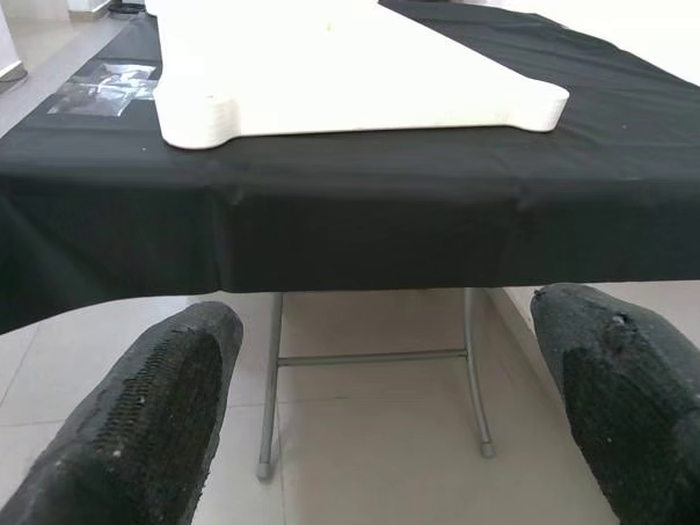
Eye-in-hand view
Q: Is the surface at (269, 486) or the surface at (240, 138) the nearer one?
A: the surface at (240, 138)
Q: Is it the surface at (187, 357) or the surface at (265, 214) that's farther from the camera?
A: the surface at (265, 214)
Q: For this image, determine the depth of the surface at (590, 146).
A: roughly 42.0 cm
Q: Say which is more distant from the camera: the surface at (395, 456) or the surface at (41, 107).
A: the surface at (395, 456)
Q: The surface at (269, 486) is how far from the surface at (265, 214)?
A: roughly 71.6 cm
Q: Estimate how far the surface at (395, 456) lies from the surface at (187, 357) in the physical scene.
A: roughly 93.7 cm
